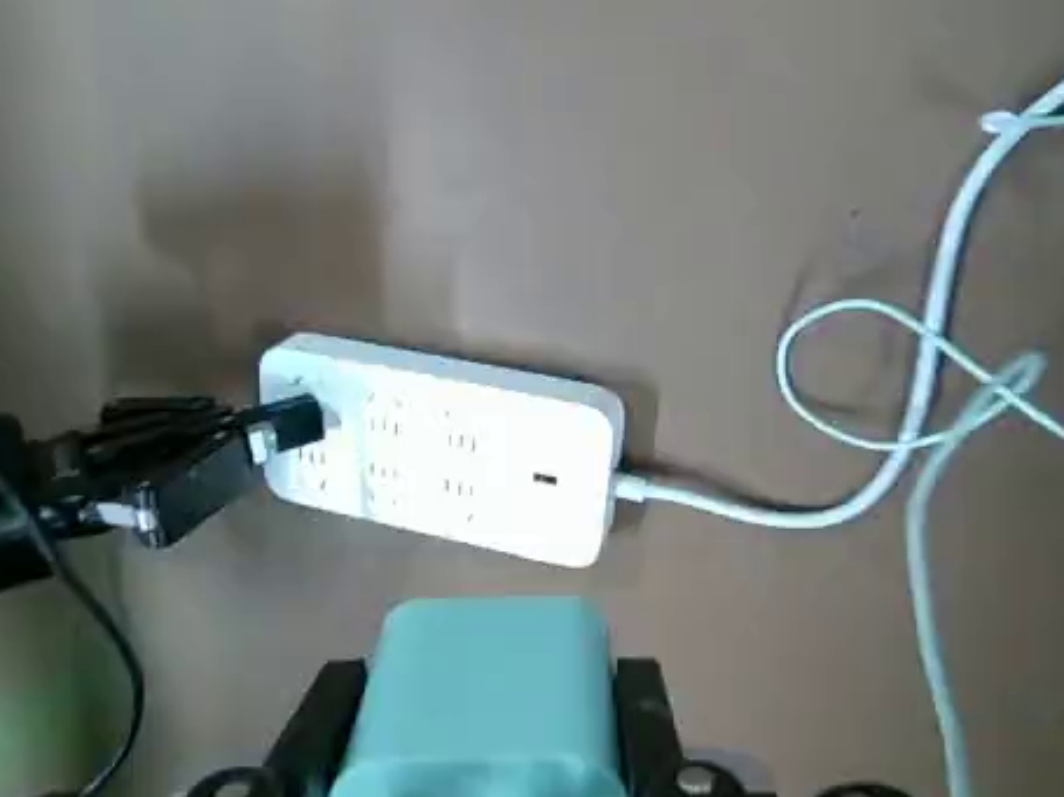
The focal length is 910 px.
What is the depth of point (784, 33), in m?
0.36
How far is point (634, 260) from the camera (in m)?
0.41
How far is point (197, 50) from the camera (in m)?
0.43
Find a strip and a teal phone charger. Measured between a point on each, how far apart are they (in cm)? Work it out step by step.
Strip: pixel (447, 447), depth ≈ 43.8 cm
Teal phone charger: pixel (485, 737), depth ≈ 12.9 cm
Gap across the image ≈ 4.2 cm
Depth gap = 43.8 - 12.9 = 30.9 cm
Distance = √(gap across the image² + depth gap²) = √(4.2² + 30.9²) = 31.2 cm
